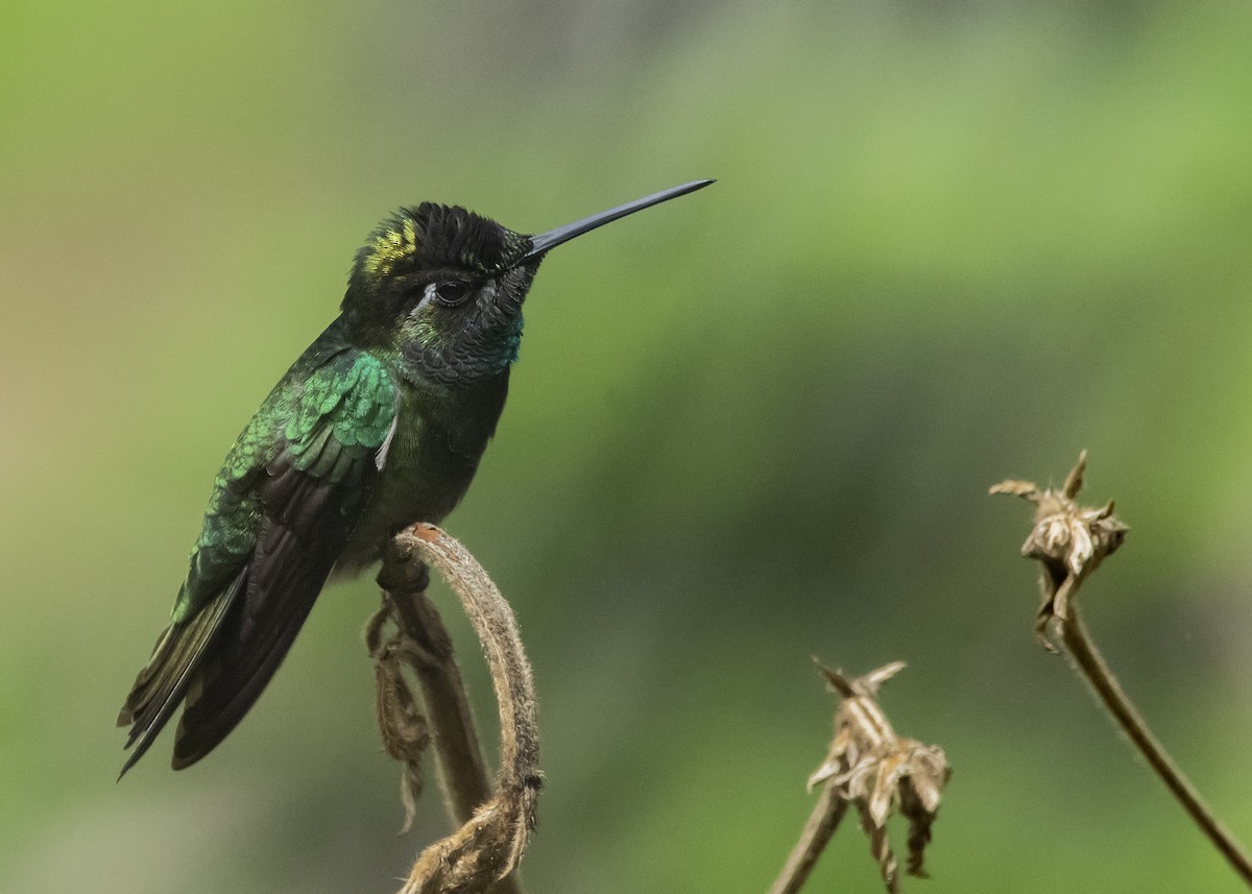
<question>How far back from the lens is the hummingbird located at (348, 456)? Measure in cm. Just the number.</question>
<answer>26.3</answer>
<question>please estimate depth for pixel (732, 43)
Measure in cm. Just the number.</question>
<answer>33.0</answer>
<question>What is the distance between the camera and pixel (602, 554)? Measure in cm. Just the number.</question>
<answer>32.0</answer>
<question>Report the depth value at pixel (954, 373). Measure in cm. Just the number.</question>
<answer>32.1</answer>
